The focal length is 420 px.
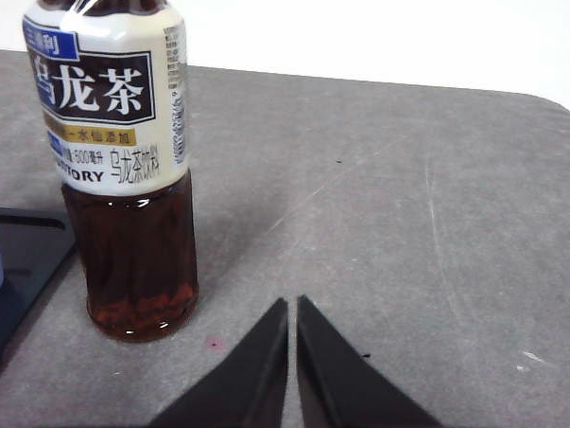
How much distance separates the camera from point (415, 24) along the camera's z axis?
2.057ft

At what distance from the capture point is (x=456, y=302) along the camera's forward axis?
29.3cm

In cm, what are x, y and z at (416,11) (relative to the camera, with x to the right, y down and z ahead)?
(19.1, -29.4, 61.8)

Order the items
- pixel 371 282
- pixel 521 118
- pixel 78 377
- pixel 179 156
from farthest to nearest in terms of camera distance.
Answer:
pixel 521 118 > pixel 371 282 > pixel 78 377 > pixel 179 156

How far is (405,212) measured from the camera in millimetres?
379

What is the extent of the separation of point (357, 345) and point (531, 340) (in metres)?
0.114

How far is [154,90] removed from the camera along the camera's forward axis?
0.171 m

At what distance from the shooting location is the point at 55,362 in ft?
0.756

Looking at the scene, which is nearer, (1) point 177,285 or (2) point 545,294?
(1) point 177,285

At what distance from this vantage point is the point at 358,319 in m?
0.273

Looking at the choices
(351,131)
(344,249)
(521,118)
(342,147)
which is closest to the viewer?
(344,249)

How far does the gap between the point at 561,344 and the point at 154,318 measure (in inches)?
9.88

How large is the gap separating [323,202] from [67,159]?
23.7 cm

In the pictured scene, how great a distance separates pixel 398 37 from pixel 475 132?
7.89 inches

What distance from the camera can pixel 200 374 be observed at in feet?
0.762

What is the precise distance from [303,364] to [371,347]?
0.166m

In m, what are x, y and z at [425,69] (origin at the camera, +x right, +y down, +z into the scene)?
(0.220, -0.226, 0.664)

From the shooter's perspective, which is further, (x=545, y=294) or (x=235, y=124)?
(x=235, y=124)

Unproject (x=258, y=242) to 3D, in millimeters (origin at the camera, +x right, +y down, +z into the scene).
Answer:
(-20, 22, 327)

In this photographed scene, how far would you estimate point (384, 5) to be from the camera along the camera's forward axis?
61.5cm

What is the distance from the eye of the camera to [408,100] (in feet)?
2.052

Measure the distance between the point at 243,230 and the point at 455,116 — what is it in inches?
15.45

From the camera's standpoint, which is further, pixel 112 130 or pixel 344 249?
pixel 344 249
